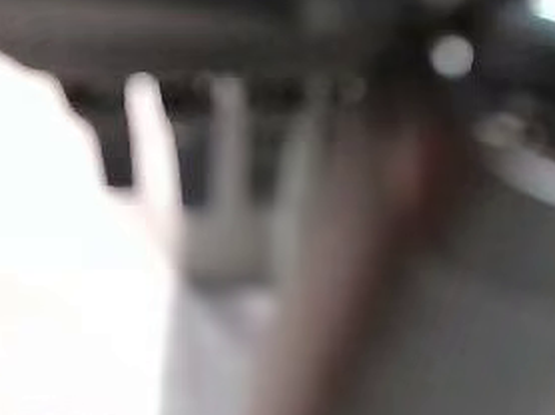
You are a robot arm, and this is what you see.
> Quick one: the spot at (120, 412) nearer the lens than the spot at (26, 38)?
nope
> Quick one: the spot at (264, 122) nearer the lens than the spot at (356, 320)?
nope
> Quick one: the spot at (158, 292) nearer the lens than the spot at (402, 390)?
nope
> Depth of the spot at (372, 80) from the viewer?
approximately 7.1 centimetres
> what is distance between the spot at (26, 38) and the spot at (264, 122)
approximately 6.7 centimetres
